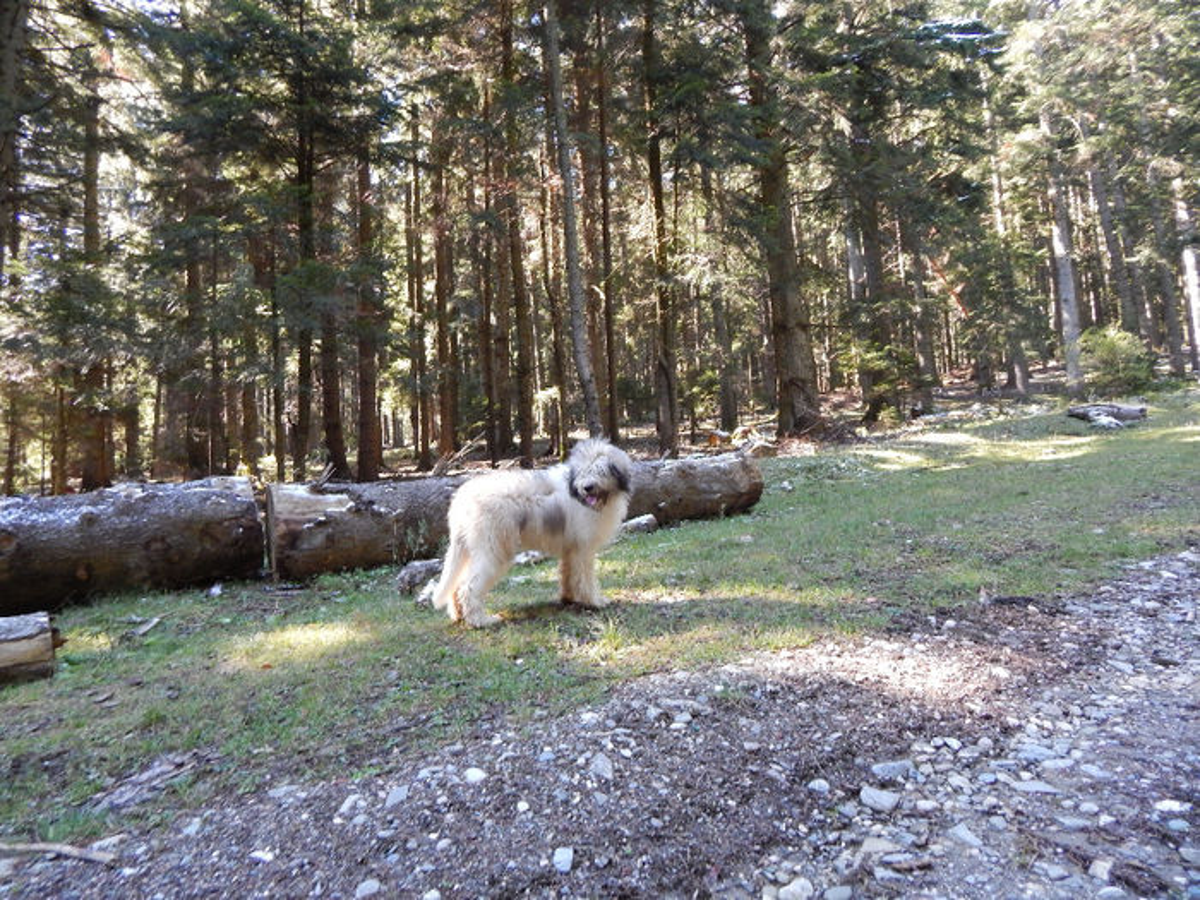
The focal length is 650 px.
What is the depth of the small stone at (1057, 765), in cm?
313.9
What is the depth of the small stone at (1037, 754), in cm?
325.0
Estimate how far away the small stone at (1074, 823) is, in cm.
269.1
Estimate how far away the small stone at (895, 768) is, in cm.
311.9
